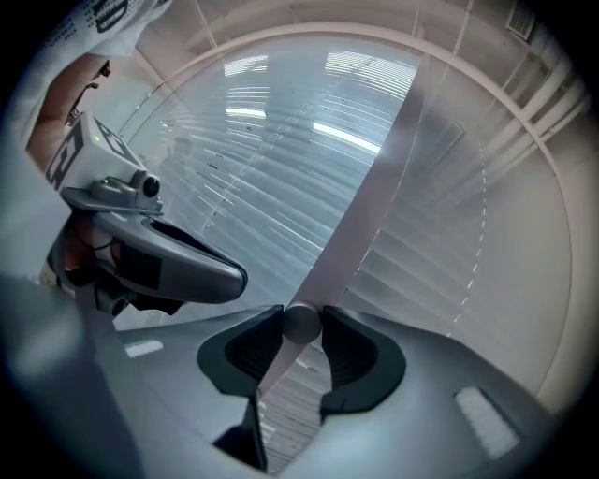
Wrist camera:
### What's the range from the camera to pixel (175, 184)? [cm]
25.1 centimeters

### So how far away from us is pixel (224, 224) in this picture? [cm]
20.3 centimeters

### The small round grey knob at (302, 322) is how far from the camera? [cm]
9.8 centimeters

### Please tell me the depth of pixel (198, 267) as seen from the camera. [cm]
6.8 centimeters

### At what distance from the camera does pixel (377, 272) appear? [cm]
15.3 centimeters

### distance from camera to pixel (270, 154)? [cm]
21.8 centimeters

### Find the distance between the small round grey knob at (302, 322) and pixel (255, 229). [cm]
13.7 centimeters

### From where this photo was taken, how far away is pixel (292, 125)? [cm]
22.5 centimeters

